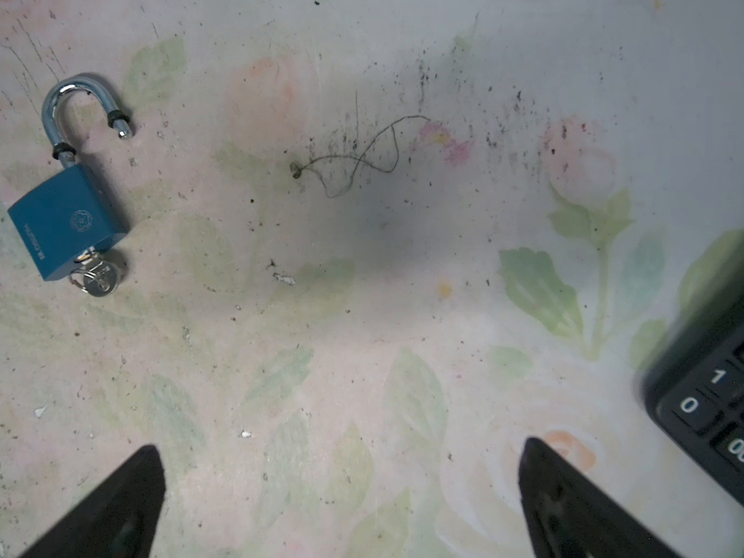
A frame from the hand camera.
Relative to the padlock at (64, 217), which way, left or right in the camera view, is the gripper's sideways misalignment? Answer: right
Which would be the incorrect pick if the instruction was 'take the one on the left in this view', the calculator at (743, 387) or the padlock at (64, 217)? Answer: the calculator
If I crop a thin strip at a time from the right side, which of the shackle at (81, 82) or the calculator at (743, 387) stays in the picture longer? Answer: the shackle
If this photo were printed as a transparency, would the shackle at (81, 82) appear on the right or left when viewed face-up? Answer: left
